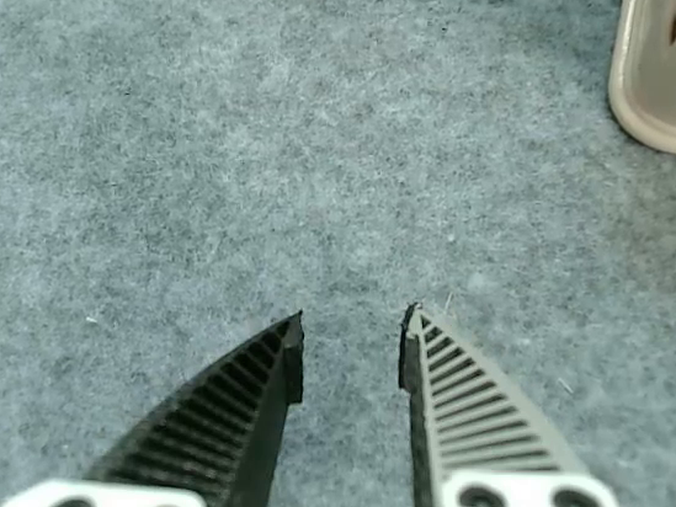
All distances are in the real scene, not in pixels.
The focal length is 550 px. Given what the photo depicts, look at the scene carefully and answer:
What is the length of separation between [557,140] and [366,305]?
0.067 m

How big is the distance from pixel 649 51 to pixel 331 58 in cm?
8.3

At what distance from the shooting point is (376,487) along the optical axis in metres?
0.134

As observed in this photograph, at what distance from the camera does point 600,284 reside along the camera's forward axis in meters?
0.137

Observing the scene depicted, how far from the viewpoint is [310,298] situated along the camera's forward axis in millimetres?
148

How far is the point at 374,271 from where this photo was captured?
0.147 metres

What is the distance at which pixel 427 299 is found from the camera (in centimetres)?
14.3

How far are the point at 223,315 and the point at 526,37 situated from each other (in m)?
0.114

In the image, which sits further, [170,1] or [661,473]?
[170,1]

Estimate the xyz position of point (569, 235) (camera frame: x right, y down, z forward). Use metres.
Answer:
(0.058, -0.005, 0.141)

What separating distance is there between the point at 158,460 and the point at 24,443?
9.3 centimetres

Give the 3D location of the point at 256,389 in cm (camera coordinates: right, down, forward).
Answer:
(-1.5, 2.5, 10.4)

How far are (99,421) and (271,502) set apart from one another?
52 mm

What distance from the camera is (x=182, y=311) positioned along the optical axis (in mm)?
154

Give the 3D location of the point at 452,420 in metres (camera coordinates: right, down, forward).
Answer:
(0.018, 0.027, 0.091)

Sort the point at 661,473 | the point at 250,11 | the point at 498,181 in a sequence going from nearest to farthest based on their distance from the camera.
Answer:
the point at 661,473
the point at 498,181
the point at 250,11

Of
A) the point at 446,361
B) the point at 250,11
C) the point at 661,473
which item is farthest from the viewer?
the point at 250,11

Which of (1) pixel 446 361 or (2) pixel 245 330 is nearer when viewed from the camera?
(1) pixel 446 361

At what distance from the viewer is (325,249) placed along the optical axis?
0.151 m

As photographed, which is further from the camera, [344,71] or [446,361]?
[344,71]

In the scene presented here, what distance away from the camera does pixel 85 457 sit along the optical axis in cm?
14.8

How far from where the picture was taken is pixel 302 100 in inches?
6.43

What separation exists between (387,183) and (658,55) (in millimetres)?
70
